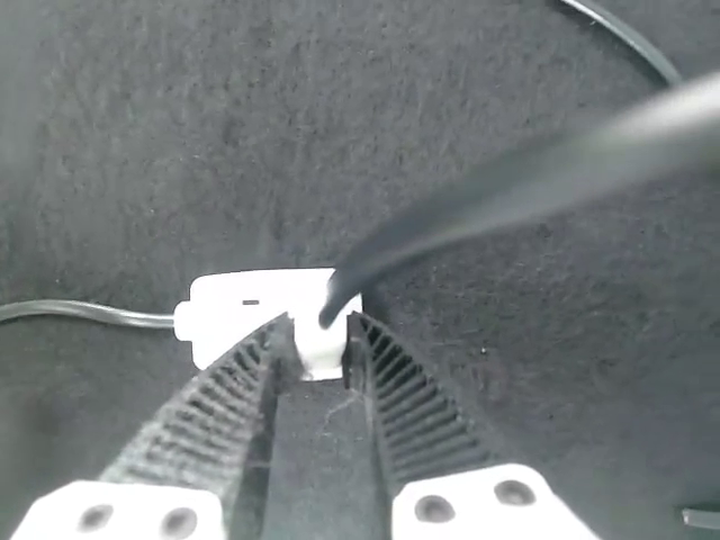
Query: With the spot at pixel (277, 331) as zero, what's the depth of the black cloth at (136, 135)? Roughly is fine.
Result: 4 cm
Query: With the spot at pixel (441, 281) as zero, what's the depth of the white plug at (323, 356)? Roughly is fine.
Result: -3 cm
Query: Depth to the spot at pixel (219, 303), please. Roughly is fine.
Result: 14 cm
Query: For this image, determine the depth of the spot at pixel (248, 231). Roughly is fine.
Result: 16 cm
